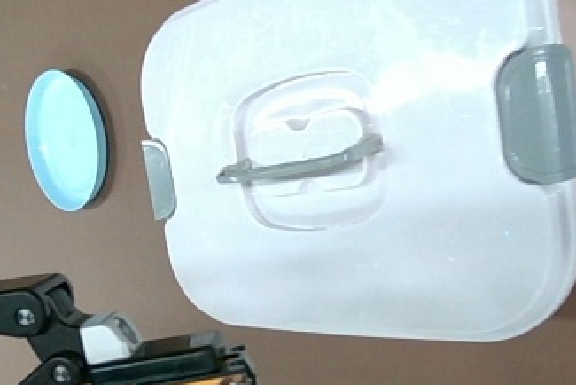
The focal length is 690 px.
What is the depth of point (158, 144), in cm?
53.8
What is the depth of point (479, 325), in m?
0.378
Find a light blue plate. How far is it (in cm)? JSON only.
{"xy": [64, 125], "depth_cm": 90.5}
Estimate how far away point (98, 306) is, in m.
0.957
